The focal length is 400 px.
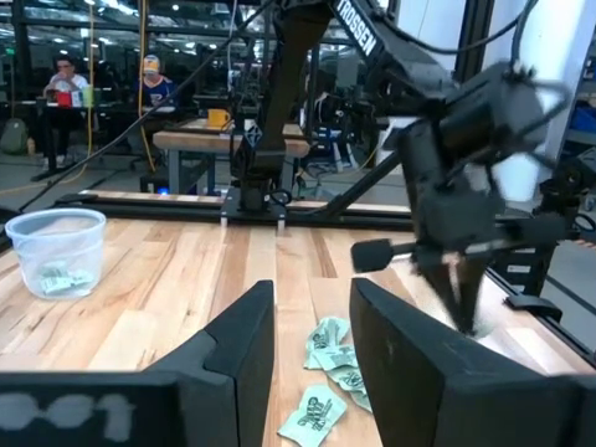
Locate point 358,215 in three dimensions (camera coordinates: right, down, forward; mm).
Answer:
(122, -16, 834)

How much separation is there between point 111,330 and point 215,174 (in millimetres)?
2379

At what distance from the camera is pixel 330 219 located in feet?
2.609

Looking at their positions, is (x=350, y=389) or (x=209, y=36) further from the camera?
(x=209, y=36)

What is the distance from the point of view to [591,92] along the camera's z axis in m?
4.093

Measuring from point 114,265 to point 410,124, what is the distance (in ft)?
1.409

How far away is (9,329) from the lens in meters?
0.394

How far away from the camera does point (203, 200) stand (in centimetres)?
85.2

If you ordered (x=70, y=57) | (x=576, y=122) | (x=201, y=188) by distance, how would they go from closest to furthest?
(x=201, y=188) < (x=70, y=57) < (x=576, y=122)

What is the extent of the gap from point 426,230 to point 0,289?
0.490m

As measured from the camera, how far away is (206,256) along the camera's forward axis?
0.611m

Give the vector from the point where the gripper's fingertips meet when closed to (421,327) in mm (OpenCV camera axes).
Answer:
(18, 0, -33)

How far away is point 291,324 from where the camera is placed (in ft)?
1.486

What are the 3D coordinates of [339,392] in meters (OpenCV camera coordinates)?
(0.036, 0.150, 0.355)

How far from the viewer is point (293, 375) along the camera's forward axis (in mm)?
371

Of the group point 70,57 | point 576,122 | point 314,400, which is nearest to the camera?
point 314,400

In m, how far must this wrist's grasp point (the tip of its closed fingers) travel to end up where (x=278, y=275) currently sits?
0.465

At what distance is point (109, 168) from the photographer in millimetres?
3972

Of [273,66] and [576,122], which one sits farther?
[576,122]

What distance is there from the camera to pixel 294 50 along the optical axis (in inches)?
23.14

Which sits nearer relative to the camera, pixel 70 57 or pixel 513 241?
pixel 513 241

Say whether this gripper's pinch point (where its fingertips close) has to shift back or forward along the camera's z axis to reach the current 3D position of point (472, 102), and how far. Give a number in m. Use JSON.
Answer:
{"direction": "forward", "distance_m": 0.239}

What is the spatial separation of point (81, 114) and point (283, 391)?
3.981 meters

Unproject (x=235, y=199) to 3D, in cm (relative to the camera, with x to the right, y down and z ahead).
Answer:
(-12.9, -4.9, 81.7)

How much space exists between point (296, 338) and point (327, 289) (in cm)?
12.5

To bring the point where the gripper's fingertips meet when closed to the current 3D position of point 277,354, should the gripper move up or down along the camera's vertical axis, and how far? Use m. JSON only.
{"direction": "down", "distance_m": 0.111}

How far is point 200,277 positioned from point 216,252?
9.0 cm
